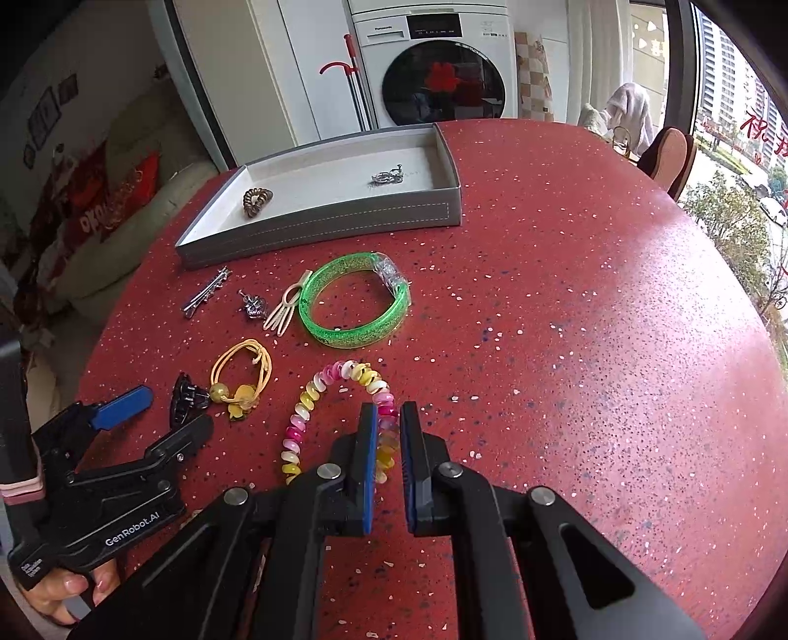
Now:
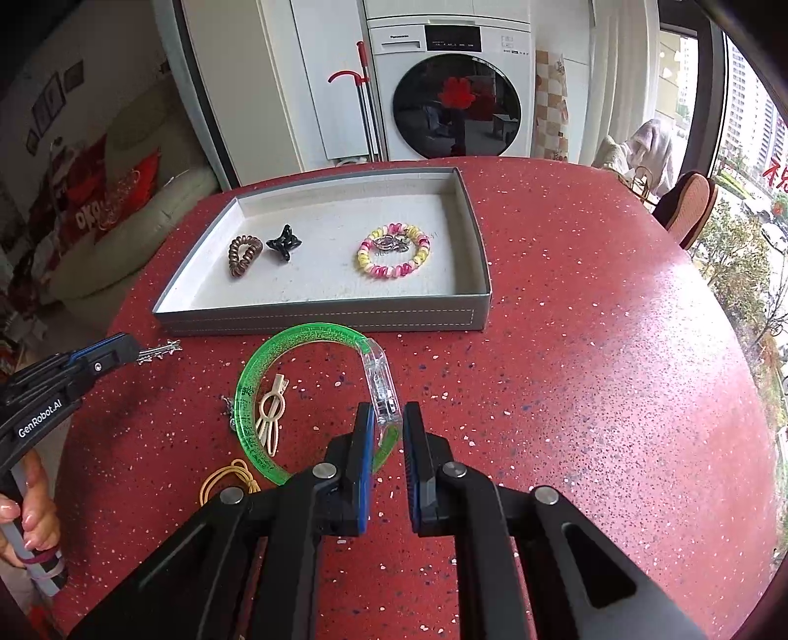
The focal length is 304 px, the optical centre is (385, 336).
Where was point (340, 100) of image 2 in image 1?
[331, 92]
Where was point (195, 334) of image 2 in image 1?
[213, 263]
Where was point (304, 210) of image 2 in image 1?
[305, 170]
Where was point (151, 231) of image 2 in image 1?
[158, 220]
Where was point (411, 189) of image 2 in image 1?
[397, 144]
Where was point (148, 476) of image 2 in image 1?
[161, 380]
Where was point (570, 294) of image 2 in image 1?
[537, 202]
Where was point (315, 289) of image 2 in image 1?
hidden
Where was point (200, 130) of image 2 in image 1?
[201, 126]
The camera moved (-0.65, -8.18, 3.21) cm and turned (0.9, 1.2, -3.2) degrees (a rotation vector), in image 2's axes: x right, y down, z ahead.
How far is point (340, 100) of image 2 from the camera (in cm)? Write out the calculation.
Match in image 1: (331, 92)
Lens distortion: too large to triangulate
Depth by eye ≈ 91.5 cm
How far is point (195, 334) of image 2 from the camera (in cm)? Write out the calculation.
Match in image 1: (213, 263)
Lens distortion: too large to triangulate
Depth by eye ≈ 24.2 cm
